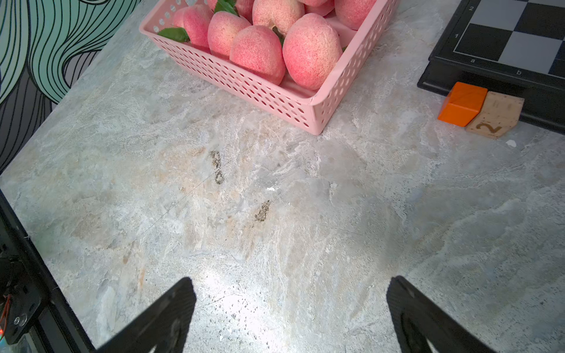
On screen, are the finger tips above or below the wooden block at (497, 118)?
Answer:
In the 2D image, the finger tips are below the wooden block at (497, 118).
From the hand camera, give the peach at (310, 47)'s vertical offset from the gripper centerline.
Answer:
109 mm up relative to the gripper axis.
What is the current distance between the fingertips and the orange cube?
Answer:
It's 245 mm.
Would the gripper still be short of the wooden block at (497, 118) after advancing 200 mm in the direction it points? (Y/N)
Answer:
N.
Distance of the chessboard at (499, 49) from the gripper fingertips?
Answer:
It measures 298 mm.
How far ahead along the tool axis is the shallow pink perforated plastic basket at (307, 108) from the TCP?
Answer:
Roughly 154 mm ahead of the tips.
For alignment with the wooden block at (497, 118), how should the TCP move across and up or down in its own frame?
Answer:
Translate 206 mm to the right and 47 mm up.
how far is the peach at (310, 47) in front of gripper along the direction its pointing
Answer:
Around 208 mm forward.
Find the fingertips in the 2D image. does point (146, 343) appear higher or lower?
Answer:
Point (146, 343) is lower in the 2D image.
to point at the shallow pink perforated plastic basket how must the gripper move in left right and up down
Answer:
Just 20 mm to the right and 53 mm up.
